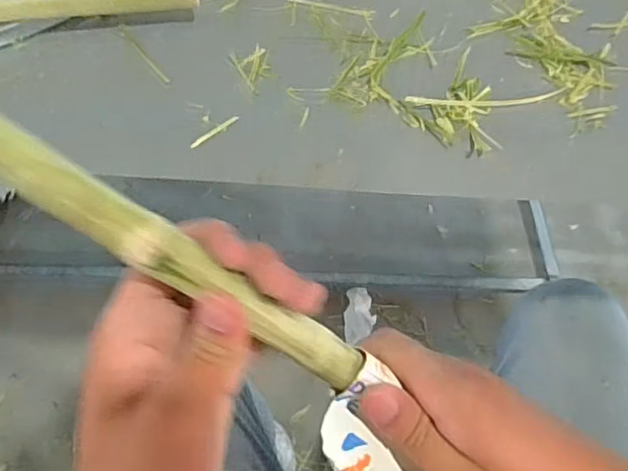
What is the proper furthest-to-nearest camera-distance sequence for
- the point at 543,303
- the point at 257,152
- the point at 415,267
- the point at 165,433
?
the point at 415,267 → the point at 543,303 → the point at 257,152 → the point at 165,433

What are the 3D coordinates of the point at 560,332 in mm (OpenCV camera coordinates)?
(236, 90, 534)

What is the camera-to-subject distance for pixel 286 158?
1.150ft

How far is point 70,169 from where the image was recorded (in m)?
0.20

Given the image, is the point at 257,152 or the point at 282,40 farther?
the point at 282,40

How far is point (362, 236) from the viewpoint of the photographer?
1.28 meters

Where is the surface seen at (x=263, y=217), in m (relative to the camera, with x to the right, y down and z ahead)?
(-0.123, -0.048, 1.313)

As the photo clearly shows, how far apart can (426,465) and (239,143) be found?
0.712 feet

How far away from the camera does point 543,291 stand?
584mm

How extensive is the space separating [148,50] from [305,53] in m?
0.13

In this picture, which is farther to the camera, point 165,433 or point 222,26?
point 222,26

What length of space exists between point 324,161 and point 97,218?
6.77 inches

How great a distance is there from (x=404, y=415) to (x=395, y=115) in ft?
0.65

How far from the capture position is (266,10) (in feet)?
1.48

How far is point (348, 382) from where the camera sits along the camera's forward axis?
0.867ft

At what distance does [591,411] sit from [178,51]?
18.33 inches

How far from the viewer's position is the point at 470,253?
4.240ft

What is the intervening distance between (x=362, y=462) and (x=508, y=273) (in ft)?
3.53

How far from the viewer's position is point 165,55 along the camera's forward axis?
41.3 centimetres

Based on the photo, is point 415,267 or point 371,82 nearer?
point 371,82

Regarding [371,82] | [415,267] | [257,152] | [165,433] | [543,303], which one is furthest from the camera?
[415,267]

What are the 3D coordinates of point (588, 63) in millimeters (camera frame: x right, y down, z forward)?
(212, -134, 410)

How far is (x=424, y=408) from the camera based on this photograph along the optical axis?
0.27 m
